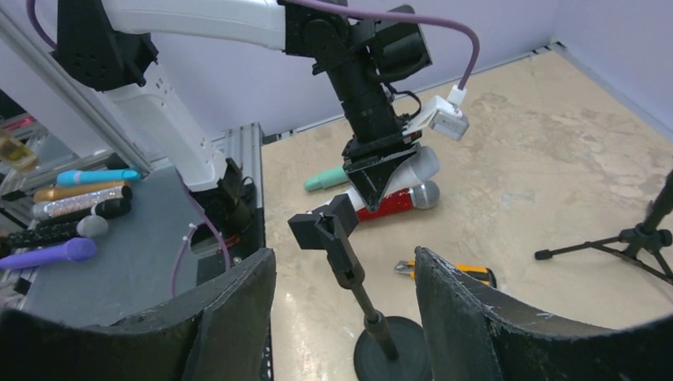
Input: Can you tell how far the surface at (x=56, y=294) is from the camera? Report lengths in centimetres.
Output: About 71.2 centimetres from the camera.
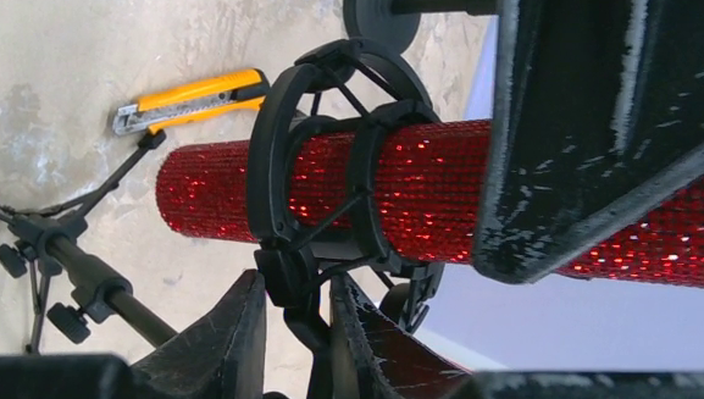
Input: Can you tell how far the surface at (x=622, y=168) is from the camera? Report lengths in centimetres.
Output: About 9.8 centimetres from the camera.
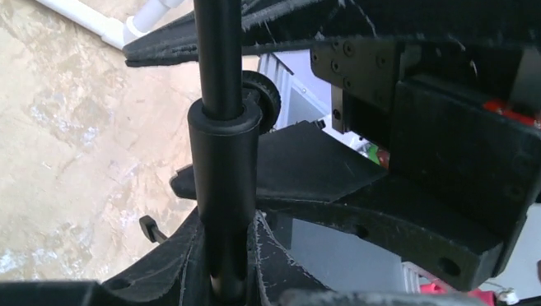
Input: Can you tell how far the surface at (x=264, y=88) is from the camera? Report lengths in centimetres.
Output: About 10.9 centimetres from the camera.
